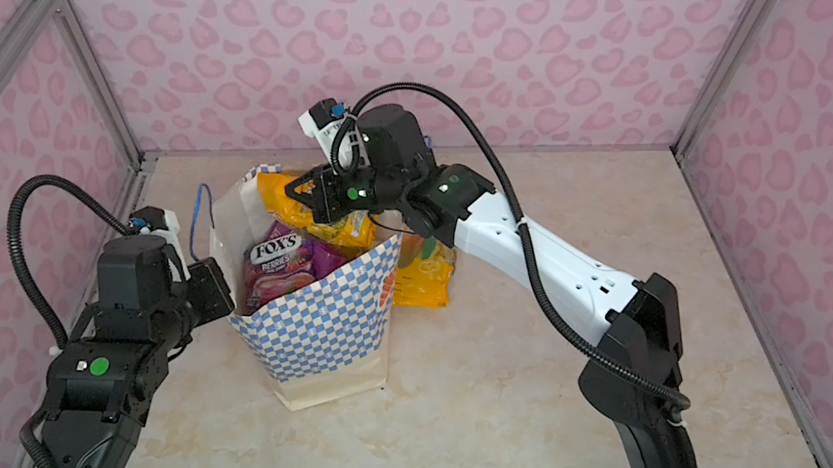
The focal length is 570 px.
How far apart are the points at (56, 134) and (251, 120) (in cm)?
35.9
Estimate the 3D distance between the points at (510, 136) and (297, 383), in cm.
71.6
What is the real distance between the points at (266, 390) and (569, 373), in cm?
48.2
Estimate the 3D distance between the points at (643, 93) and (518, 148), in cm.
26.8
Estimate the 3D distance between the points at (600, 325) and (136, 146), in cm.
103.7
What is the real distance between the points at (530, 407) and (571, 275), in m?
0.424
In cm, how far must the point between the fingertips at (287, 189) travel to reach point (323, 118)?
13.0
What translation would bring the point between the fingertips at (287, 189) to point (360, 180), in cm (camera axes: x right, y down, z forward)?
10.3, -0.9, -9.0
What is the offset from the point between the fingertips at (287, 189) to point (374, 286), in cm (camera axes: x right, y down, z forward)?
12.0, 12.9, -2.1
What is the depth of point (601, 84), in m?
1.153
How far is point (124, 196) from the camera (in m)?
1.212
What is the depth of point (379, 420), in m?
0.873
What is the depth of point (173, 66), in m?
1.090
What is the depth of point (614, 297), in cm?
52.9
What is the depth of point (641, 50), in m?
1.091
